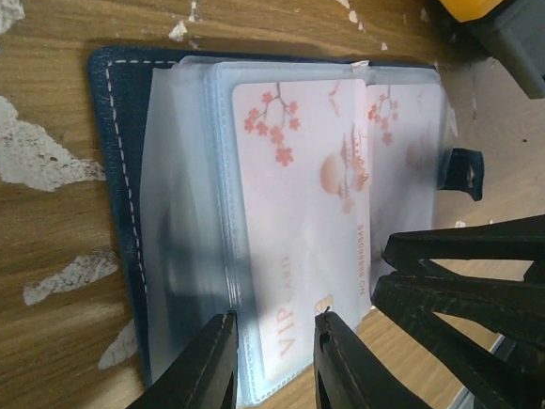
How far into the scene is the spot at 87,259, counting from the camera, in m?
0.083 m
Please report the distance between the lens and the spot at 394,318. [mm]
137 mm
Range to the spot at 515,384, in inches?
5.0 in
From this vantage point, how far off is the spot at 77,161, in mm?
79 mm
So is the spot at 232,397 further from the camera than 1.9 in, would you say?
yes
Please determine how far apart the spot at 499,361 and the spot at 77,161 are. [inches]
6.0 in
